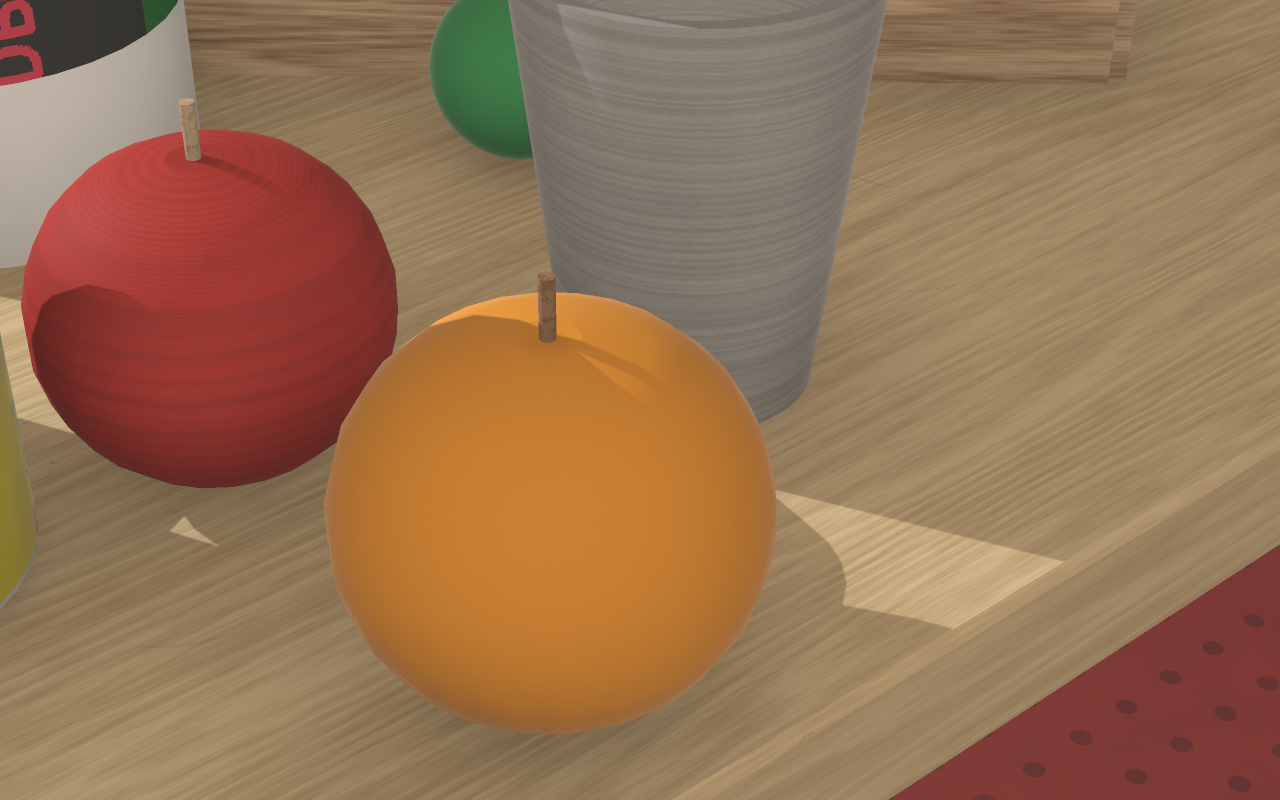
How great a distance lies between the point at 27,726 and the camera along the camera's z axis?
0.32 metres

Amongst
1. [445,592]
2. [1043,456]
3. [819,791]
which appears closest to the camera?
[445,592]

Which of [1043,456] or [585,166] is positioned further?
[1043,456]

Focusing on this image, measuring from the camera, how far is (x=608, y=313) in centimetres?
30.3

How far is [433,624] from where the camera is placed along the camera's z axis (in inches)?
11.28

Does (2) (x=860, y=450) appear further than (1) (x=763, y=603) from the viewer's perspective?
Yes

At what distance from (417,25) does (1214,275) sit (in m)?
0.19

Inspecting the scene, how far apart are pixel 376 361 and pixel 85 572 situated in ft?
0.20

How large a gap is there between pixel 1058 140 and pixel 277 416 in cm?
21.3

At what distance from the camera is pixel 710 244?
0.35m

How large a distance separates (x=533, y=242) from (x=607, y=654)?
0.544 feet

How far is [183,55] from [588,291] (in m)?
0.13

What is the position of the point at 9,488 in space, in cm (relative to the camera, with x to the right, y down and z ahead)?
(-9.9, 1.4, 33.2)

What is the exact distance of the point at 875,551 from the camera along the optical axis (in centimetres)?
35.4

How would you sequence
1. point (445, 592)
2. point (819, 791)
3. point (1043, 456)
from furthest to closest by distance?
point (1043, 456) > point (819, 791) > point (445, 592)

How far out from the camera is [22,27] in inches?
15.83

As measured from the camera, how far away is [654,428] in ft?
0.94

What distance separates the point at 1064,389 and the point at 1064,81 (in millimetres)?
129

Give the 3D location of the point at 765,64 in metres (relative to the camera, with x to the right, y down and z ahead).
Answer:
(0.020, -0.053, 0.331)

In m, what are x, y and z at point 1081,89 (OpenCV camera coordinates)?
(0.104, -0.073, 0.496)

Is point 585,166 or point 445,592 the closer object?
point 445,592

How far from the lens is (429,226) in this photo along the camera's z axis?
44.2 centimetres

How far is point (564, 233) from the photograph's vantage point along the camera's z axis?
14.40 inches
